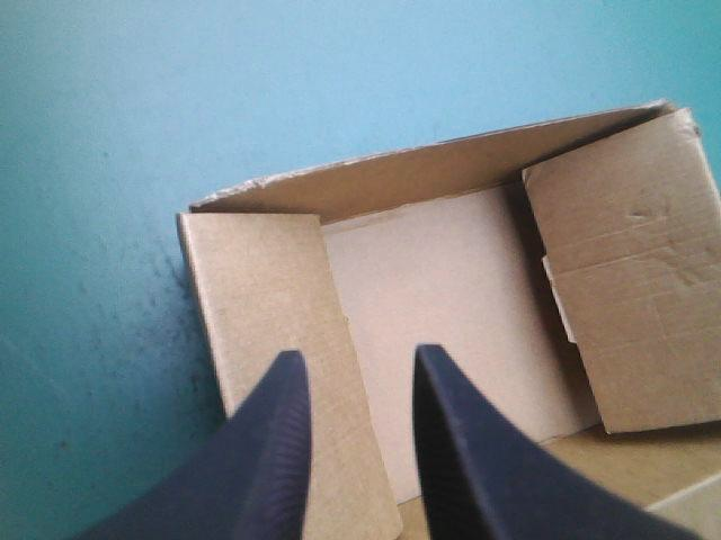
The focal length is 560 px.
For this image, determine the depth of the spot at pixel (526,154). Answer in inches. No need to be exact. 13 inches.
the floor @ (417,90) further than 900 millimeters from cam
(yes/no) No.
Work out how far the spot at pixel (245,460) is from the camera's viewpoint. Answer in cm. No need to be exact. 8 centimeters.
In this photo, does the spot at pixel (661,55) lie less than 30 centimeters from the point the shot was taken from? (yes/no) No.
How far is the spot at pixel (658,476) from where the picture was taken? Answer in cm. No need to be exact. 29 centimeters.
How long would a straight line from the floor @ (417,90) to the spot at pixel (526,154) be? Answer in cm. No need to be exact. 11 centimeters.
